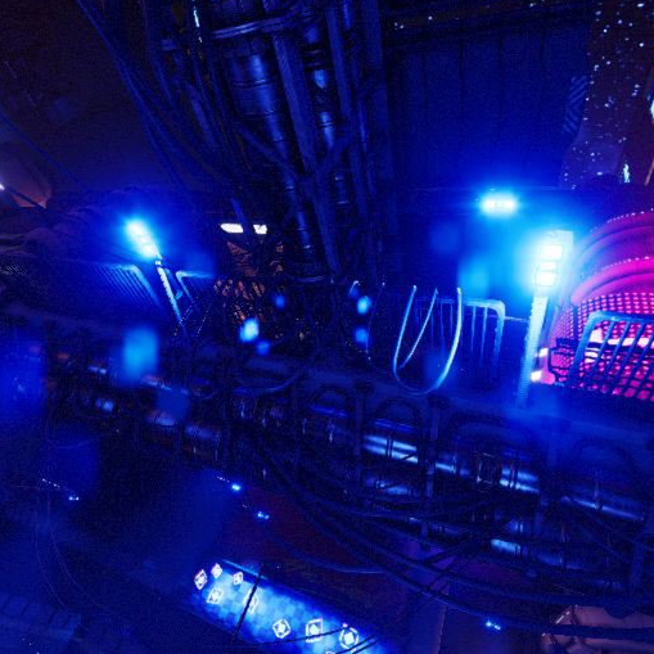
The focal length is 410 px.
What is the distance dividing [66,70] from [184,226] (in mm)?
76814

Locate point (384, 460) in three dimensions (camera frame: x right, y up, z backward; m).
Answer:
(1.21, -2.83, -8.86)

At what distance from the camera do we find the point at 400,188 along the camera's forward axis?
1211 cm

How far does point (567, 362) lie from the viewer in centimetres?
2266

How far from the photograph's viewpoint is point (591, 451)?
25.3 feet

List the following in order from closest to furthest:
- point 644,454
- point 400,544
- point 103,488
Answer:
point 644,454
point 103,488
point 400,544

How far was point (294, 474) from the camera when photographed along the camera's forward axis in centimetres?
965

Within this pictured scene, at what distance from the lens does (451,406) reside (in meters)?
8.08

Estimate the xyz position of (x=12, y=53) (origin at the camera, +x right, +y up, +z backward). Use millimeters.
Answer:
(-52972, 46008, -66294)

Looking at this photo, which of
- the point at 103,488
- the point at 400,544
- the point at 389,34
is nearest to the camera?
the point at 389,34

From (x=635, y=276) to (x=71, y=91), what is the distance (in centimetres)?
9380

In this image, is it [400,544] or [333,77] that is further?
[400,544]

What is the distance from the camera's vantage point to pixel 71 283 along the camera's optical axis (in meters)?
10.6

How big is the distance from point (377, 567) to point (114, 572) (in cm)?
1885

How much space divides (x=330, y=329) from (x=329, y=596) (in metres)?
23.2

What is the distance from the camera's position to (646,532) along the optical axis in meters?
6.93

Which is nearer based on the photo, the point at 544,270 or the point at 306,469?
the point at 544,270

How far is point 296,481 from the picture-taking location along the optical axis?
923 centimetres

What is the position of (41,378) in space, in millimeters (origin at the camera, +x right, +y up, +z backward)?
(-9597, -1723, -13573)

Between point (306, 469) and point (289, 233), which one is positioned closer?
point (289, 233)

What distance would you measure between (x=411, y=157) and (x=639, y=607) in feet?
36.3

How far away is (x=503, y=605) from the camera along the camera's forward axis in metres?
26.8

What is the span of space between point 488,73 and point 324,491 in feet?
34.2
